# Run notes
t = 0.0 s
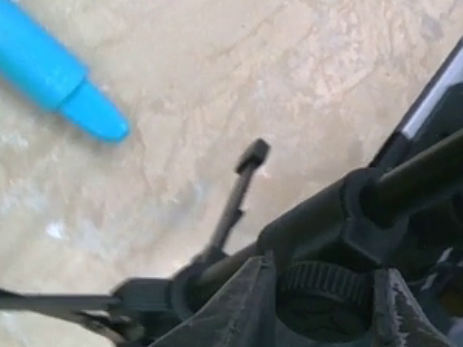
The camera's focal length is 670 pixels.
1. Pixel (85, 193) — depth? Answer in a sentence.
That's 15 inches.
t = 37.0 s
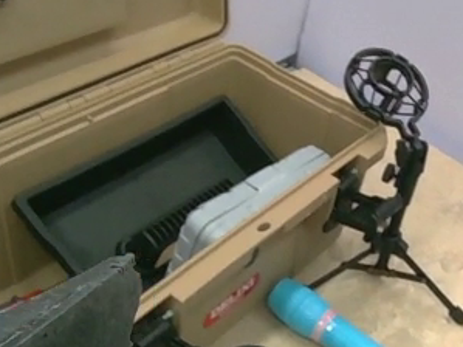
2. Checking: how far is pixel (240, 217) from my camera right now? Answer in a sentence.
Pixel (240, 217) sits about 24 inches away.
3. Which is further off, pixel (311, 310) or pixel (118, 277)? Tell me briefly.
Pixel (311, 310).
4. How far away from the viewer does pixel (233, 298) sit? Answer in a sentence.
The depth is 25 inches.
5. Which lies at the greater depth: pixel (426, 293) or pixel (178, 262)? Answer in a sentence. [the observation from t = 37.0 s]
It's pixel (426, 293).
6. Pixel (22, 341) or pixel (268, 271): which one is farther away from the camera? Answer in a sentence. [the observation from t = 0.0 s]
I'd go with pixel (22, 341).
